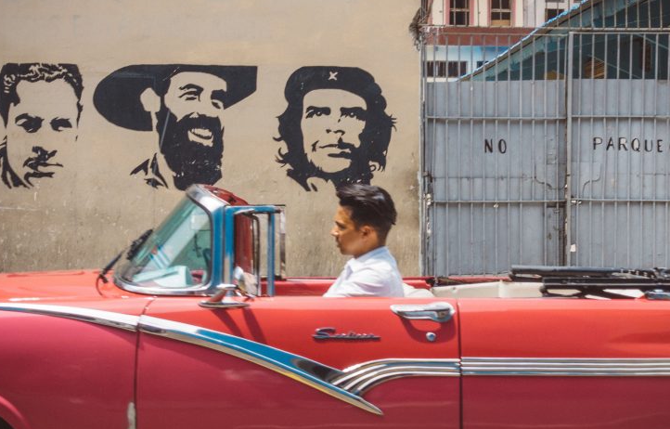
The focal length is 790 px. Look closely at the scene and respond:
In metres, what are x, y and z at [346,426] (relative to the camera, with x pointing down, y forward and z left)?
(0.70, 2.65, -0.04)

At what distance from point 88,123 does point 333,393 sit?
5.91 meters

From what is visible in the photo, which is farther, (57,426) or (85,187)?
(85,187)

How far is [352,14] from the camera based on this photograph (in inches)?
305

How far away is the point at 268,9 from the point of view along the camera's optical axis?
7764mm

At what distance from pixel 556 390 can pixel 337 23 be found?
225 inches

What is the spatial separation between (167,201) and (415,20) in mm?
3007

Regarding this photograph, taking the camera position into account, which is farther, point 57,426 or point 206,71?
point 206,71

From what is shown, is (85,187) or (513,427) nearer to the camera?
(513,427)

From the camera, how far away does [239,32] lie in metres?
7.77

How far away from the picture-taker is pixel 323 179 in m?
7.85

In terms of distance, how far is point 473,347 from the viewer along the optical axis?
268 centimetres

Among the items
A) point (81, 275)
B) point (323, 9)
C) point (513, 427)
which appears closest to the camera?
point (513, 427)

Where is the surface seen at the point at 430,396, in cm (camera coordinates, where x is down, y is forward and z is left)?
(60, 265, -32)

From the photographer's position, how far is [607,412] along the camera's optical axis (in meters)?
2.62

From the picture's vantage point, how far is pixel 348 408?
2.66 m

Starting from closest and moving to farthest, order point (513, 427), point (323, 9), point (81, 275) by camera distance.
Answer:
point (513, 427) < point (81, 275) < point (323, 9)

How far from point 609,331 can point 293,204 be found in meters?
5.40

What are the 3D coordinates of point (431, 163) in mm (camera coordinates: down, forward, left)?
(-505, 7890, -959)

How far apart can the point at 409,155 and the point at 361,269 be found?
4705 mm

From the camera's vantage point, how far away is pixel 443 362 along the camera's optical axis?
2664 millimetres

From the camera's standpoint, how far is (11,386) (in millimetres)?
2703

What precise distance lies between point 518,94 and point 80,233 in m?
4.54
